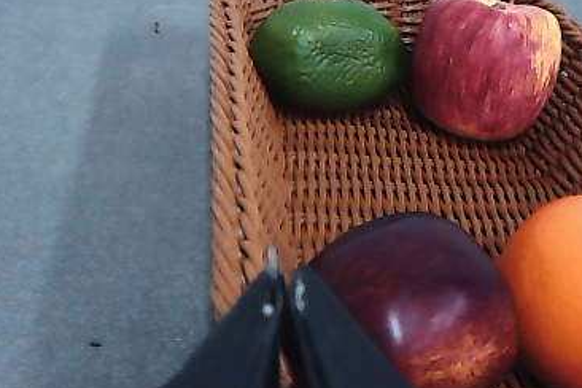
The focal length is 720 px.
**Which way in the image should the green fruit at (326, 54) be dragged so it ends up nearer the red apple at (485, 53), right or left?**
right

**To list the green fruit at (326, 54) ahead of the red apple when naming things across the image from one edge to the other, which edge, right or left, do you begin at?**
left

